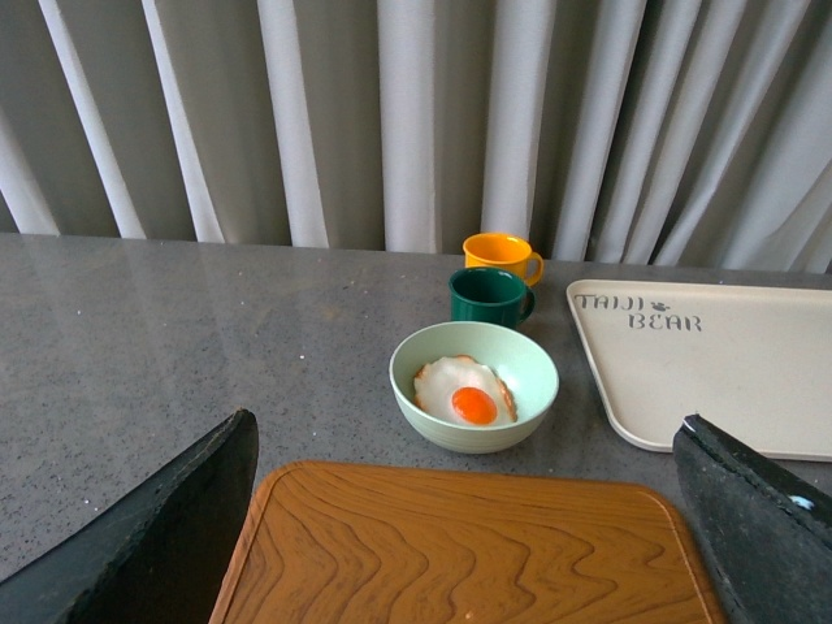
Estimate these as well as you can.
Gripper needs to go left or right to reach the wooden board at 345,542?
Left.
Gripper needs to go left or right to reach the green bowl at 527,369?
Right.
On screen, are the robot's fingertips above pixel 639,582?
Yes.
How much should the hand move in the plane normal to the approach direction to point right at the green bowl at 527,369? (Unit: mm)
84 millimeters to the right, then 182 millimeters down.
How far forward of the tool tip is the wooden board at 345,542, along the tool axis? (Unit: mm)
132 millimeters.
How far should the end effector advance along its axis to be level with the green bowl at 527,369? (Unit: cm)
27.4 centimeters.
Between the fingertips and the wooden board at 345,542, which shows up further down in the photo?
The wooden board at 345,542.
